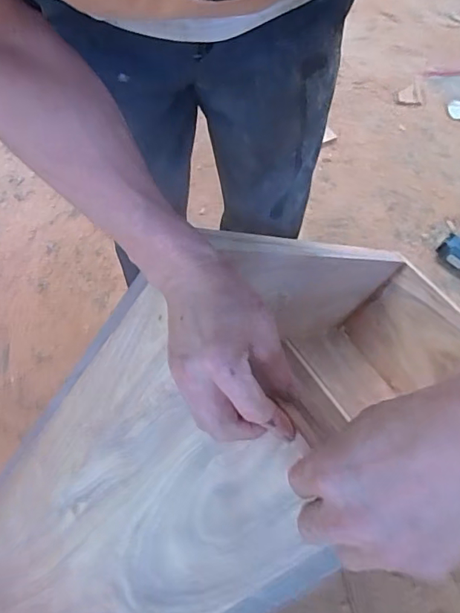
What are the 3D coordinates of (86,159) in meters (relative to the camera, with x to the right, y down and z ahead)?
(-0.107, -0.110, 0.332)

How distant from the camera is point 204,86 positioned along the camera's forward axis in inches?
21.18

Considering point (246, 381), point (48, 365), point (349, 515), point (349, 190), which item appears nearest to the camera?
point (349, 515)

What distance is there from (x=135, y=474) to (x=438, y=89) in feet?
5.193

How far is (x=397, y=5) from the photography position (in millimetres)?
1758

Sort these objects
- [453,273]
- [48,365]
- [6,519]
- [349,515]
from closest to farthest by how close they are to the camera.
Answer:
[349,515], [6,519], [48,365], [453,273]

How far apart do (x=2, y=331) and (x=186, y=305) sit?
878 millimetres

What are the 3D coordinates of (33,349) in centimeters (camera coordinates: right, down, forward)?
(-45.1, 9.3, 105.2)

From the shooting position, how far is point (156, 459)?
46.9 cm

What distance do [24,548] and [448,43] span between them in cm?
195.6

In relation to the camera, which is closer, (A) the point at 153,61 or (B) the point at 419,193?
(A) the point at 153,61

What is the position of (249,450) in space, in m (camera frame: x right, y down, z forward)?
(0.013, 0.114, 0.402)

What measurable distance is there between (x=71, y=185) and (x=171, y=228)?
0.083 metres

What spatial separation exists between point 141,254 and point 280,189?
1.139 feet

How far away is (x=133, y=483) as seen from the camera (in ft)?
1.620

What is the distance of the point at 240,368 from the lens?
0.329 meters

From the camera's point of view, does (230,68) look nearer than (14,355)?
Yes

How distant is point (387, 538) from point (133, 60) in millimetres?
478

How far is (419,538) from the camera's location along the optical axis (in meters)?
0.266

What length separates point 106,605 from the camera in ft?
1.718

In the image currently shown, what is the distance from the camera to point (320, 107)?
0.573 m

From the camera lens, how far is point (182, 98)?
0.576 metres
